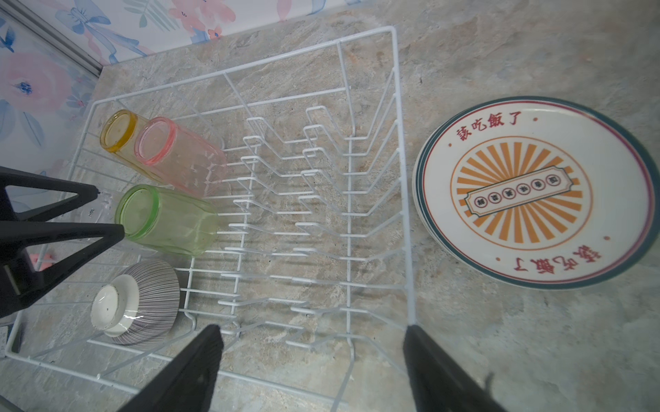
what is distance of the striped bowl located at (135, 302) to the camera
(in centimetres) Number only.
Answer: 28.3
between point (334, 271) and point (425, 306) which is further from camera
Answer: point (334, 271)
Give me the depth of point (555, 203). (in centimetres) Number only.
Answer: 21.8
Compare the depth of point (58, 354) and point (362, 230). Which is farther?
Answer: point (58, 354)
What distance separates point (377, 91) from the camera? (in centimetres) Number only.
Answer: 34.2
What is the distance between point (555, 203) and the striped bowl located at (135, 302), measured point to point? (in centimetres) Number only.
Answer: 46.4
